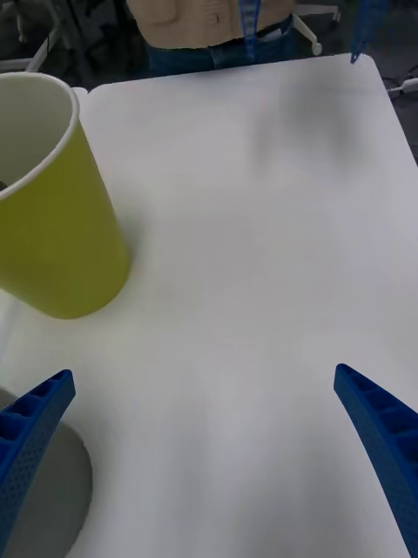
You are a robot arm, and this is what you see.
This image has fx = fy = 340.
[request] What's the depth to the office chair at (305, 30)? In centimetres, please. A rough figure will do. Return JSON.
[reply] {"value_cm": 216}
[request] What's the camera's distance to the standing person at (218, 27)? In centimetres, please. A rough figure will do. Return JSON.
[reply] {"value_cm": 63}
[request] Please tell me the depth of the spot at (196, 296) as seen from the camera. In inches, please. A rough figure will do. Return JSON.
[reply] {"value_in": 18}
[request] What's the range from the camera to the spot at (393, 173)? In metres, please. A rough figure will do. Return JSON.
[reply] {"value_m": 0.51}
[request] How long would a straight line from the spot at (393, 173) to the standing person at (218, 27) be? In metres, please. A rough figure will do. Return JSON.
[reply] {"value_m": 0.42}
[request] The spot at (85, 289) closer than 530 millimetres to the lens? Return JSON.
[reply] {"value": true}
